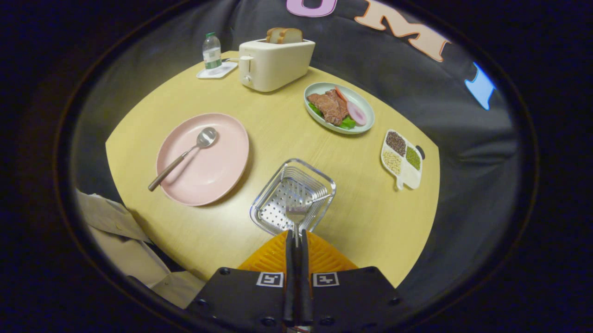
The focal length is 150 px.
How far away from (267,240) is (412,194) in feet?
1.228

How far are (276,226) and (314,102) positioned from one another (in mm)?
316

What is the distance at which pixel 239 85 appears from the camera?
1.150 feet

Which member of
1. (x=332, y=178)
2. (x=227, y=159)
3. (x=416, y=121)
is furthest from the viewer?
(x=416, y=121)

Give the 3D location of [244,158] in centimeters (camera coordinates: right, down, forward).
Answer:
(-9.9, -2.9, 26.2)

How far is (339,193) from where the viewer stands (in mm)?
293

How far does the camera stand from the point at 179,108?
292 mm

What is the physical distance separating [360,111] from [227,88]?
389 millimetres

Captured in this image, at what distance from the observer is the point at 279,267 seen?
79 mm

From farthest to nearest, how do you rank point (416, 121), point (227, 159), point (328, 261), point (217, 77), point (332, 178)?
point (416, 121)
point (217, 77)
point (332, 178)
point (227, 159)
point (328, 261)

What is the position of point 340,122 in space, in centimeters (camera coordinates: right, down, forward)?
(8.6, -12.1, 29.4)

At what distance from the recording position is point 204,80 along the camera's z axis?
13.41 inches

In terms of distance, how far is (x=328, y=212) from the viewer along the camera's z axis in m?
0.277

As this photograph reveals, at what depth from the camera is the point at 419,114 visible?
428 millimetres

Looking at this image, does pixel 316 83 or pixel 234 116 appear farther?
pixel 316 83

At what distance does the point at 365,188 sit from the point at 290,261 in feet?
0.870

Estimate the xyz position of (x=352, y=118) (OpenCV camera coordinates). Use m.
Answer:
(0.129, -0.152, 0.332)

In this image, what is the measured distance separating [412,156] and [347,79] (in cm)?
45.8

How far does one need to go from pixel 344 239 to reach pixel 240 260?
207mm

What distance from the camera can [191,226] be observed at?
224 millimetres

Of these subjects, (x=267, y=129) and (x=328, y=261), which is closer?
(x=328, y=261)

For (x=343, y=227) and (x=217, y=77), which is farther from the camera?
(x=217, y=77)

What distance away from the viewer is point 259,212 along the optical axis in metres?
0.249
